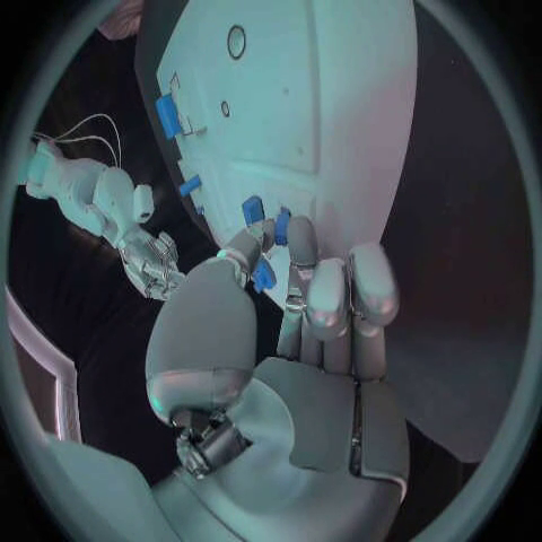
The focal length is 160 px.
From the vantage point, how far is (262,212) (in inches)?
5.67

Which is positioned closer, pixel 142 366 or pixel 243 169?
pixel 243 169

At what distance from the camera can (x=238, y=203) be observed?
0.177 m

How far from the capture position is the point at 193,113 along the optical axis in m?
0.126

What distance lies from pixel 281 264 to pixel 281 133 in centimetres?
12.2

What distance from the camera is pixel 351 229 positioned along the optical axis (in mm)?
93

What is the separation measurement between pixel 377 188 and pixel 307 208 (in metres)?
0.051

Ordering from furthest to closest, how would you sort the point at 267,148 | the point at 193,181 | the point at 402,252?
the point at 193,181 > the point at 267,148 > the point at 402,252

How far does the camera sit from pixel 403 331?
10.3 cm

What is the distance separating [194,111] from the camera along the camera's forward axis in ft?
0.411

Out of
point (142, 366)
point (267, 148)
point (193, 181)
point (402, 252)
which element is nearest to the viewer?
point (402, 252)

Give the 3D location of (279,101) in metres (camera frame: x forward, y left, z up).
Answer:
(0.071, -0.004, 0.082)

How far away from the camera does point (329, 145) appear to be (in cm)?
7.2

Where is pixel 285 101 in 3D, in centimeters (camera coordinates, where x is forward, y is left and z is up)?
(6.9, -0.7, 7.9)

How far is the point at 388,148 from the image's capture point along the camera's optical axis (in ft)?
0.168

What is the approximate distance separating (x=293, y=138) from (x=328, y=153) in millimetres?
23

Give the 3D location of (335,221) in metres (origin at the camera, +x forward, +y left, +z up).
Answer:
(0.100, -0.044, 0.027)

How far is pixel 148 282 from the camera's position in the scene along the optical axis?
0.227 meters

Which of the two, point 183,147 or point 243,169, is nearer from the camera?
point 243,169

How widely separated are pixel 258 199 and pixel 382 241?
10.6 cm

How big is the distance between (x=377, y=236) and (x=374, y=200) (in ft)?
0.064

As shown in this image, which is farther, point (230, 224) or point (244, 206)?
point (230, 224)

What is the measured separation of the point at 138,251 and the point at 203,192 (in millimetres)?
144
